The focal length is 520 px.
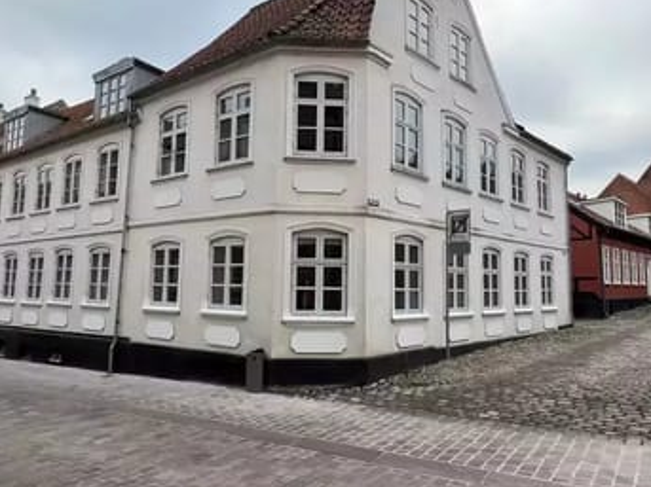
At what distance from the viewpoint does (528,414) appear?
300 inches

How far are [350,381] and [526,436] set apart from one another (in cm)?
443

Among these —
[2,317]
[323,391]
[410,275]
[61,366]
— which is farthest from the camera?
[2,317]

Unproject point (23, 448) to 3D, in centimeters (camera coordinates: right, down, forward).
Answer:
(-373, 252, 658)

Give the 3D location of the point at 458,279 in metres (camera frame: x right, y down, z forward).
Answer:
(3.52, 0.94, 13.87)

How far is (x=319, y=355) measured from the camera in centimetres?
1050

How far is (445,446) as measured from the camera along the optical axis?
20.6 feet

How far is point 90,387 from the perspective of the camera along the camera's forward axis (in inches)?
439

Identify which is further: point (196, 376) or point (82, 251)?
point (82, 251)

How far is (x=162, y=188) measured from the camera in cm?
1331

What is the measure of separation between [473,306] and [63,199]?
43.0 ft

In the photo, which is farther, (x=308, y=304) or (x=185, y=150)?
(x=185, y=150)

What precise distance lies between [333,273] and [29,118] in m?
16.3

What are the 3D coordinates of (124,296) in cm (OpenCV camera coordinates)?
(-528, 137, 1384)

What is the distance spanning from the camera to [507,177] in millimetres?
16557

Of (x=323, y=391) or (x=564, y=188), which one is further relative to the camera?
(x=564, y=188)

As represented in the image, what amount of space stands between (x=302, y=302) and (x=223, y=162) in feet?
12.6

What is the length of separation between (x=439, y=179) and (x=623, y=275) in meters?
18.5

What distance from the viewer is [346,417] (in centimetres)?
790

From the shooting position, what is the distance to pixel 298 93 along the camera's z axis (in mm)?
11261

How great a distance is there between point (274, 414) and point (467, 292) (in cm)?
756

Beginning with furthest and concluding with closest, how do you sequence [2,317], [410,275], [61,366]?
1. [2,317]
2. [61,366]
3. [410,275]

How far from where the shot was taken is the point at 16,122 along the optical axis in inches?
832
